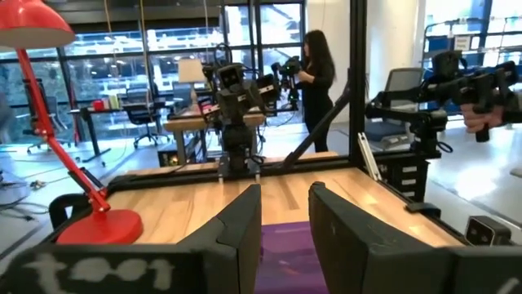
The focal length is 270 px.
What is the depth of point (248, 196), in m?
0.091
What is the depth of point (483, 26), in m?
4.654
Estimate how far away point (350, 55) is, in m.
0.765
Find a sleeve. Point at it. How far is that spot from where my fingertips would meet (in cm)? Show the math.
Where the fingertips would meet: pixel (287, 195), depth ≈ 11.0 cm
Sleeve: pixel (323, 77), depth ≈ 231.1 cm
Forward = object depth − fingertip depth = 231.1 − 11.0 = 220.1 cm
Right of the fingertips ≈ 52.1 cm
Down from the fingertips ≈ -64.5 cm
Straight-line distance = √(forward² + right² + down²) = √(220.1² + 52.1² + (-64.5)²) = 235.2 cm
